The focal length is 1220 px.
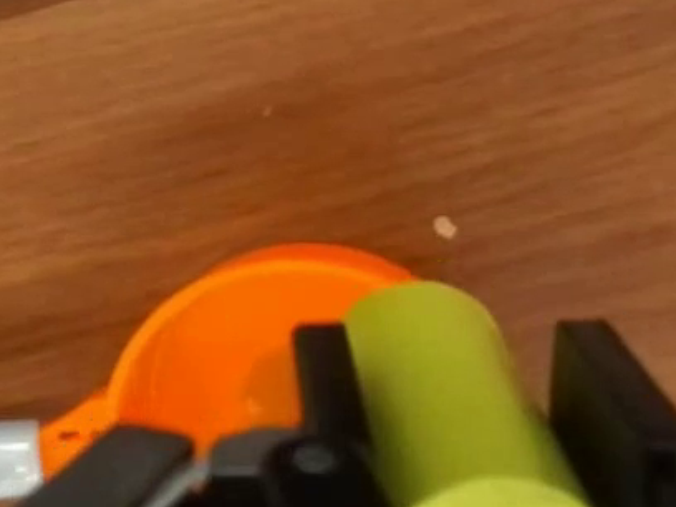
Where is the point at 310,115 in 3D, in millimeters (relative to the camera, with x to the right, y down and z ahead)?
(-7, -32, 282)

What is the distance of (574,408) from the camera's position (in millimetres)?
168

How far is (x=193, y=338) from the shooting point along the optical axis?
0.280 metres

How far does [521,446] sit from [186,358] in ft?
0.474

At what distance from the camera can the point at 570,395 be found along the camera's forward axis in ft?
0.554

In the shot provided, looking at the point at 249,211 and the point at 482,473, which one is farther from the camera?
the point at 249,211

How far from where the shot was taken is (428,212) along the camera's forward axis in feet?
0.952

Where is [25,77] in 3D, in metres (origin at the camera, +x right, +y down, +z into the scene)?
(-0.072, -0.041, 0.277)

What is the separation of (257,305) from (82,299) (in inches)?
1.86

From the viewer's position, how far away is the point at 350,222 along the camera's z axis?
0.953 ft

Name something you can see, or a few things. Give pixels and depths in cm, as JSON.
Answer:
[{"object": "orange pan", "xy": [217, 357], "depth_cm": 28.5}]

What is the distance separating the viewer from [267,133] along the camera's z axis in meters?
0.283

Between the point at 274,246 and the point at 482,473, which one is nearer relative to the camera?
the point at 482,473

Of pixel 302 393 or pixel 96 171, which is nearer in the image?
pixel 302 393

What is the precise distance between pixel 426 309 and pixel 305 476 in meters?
0.061

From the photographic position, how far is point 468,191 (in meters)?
0.289

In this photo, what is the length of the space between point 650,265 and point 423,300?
0.422 feet

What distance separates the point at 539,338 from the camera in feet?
0.989
